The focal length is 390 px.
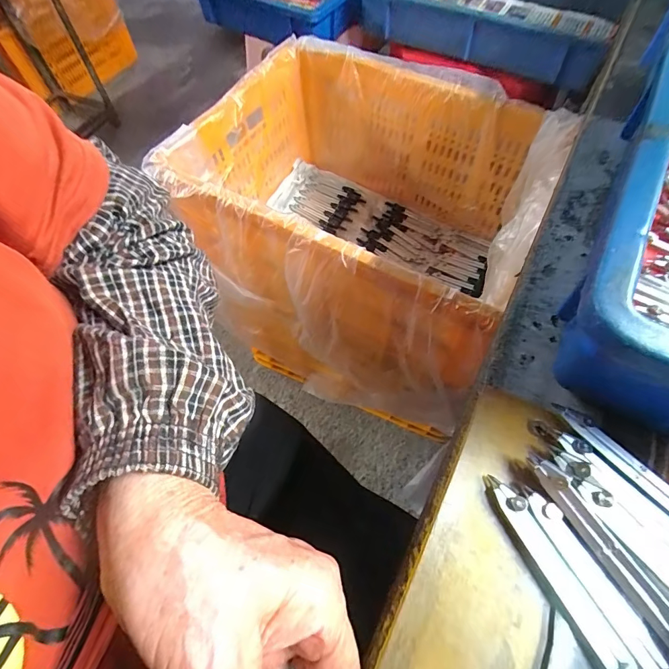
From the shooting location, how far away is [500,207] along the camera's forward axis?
628 mm

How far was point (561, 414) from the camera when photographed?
0.650 ft

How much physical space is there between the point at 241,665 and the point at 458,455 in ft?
0.406

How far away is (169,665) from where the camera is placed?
121mm

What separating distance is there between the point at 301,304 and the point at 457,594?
0.374 metres

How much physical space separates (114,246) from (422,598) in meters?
0.247

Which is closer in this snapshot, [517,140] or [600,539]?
[600,539]

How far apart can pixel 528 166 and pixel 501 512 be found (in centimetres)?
53.1

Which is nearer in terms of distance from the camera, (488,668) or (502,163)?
(488,668)

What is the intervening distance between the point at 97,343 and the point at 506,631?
0.711ft

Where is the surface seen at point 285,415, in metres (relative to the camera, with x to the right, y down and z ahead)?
(-0.047, 0.077, 0.373)

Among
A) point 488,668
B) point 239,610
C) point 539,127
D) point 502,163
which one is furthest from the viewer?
point 502,163

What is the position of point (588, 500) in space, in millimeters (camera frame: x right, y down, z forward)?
(112, 73, 171)

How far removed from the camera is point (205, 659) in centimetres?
12.1

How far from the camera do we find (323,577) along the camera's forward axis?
0.498 ft

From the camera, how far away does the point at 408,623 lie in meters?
0.161

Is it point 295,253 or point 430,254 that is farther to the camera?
point 430,254

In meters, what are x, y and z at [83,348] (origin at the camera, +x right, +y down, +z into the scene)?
(-0.121, 0.007, 0.188)

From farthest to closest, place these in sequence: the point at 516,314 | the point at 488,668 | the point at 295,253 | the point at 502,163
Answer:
the point at 502,163 > the point at 295,253 > the point at 516,314 > the point at 488,668

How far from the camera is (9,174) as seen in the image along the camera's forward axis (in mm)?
177

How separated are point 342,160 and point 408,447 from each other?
59.5cm

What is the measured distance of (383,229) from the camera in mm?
726

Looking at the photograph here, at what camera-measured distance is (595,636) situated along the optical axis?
15.4cm
